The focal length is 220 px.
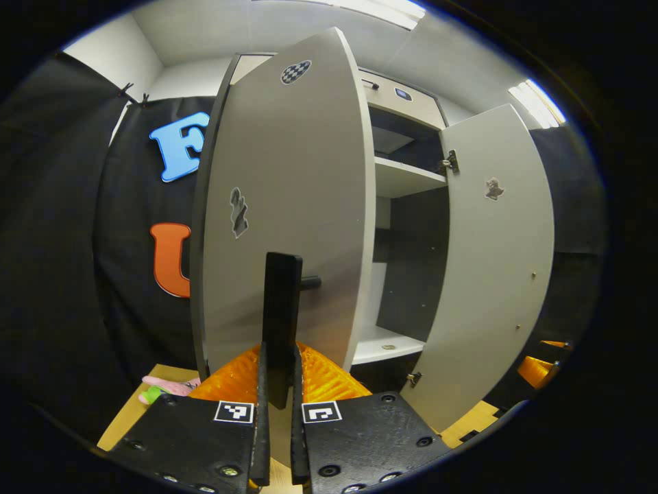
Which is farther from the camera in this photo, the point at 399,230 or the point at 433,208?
the point at 399,230

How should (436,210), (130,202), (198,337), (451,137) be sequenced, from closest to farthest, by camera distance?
(198,337)
(451,137)
(436,210)
(130,202)

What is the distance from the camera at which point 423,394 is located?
15.43 inches

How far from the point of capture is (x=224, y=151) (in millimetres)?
239

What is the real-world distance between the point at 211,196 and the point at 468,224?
18.20 inches

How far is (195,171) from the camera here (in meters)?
0.64

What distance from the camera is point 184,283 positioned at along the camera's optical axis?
640mm

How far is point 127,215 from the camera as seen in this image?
21.20 inches

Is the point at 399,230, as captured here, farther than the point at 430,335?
Yes

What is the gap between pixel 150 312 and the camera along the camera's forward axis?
58.6cm

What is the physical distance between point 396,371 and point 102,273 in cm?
108.9

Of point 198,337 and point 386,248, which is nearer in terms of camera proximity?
point 198,337

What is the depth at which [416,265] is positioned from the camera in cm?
55.7

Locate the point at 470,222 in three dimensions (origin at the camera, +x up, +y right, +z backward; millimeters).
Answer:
(55, 293, -378)

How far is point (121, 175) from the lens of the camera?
0.51 m

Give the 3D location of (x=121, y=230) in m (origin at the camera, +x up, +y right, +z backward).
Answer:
(0.074, -0.740, -0.528)

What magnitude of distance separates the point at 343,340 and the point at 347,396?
55 mm

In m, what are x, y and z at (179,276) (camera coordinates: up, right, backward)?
(-0.121, -0.517, -0.633)

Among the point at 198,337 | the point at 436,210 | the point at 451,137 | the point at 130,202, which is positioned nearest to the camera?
the point at 198,337

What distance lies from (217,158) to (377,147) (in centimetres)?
49.6

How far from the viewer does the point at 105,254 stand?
1.613ft

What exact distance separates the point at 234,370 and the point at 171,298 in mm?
752

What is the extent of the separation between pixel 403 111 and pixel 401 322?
0.61 metres
